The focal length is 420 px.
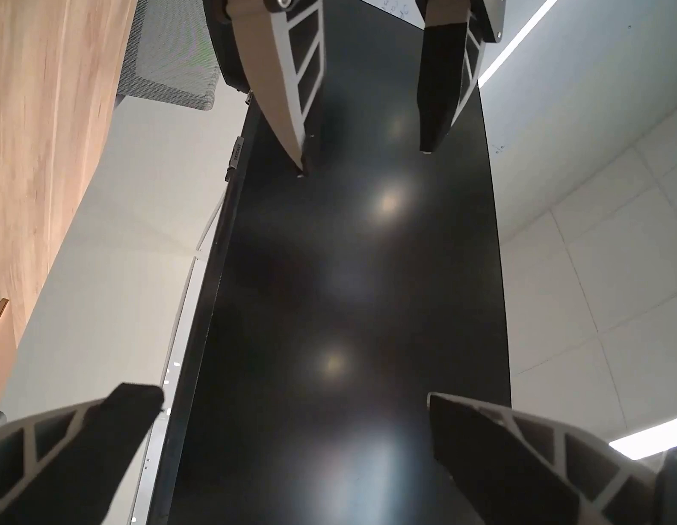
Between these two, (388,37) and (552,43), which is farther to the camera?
(552,43)

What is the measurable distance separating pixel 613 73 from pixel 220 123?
198.3 cm

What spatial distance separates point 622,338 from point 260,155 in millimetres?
2145

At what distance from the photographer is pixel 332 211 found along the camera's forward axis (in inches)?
18.29

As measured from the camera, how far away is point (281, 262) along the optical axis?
40.9 cm

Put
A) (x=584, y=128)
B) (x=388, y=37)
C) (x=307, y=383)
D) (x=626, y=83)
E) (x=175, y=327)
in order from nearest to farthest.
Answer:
(x=307, y=383)
(x=388, y=37)
(x=626, y=83)
(x=584, y=128)
(x=175, y=327)

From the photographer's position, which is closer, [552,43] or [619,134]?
[552,43]

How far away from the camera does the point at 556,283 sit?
240.8 centimetres

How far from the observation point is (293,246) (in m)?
0.423

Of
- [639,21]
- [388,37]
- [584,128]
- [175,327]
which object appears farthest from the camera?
[175,327]

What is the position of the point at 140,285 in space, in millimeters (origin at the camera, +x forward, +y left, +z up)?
(2591, 1291, -138)

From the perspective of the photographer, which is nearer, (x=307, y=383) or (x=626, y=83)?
(x=307, y=383)

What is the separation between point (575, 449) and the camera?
0.252 ft

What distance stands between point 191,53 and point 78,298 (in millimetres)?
1893

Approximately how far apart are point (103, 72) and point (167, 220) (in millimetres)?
2269

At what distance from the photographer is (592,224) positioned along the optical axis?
2.328 metres

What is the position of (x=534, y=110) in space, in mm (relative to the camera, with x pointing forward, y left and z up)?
(2138, -1011, 783)

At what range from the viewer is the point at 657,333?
5.937 ft

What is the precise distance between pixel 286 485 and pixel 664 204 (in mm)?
2393

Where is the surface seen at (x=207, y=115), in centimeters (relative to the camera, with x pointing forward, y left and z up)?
(212.5, 67.5, 78.0)

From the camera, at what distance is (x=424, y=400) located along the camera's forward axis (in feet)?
1.370

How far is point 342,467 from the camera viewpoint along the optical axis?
1.155ft

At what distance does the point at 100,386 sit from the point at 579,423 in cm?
256.9
